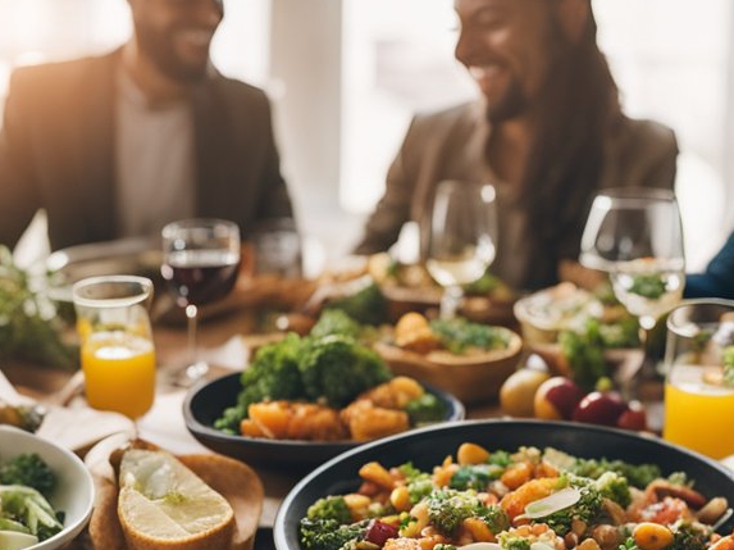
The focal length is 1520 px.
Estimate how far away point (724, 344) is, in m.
1.17
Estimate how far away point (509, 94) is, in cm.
187.1
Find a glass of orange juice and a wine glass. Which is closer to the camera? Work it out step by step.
Glass of orange juice: pixel (711, 377), depth ≈ 117.0 cm
Wine glass: pixel (638, 255), depth ≈ 139.2 cm
Depths: 117.0 < 139.2
Closer to the camera: glass of orange juice
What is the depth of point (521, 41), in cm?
183.2
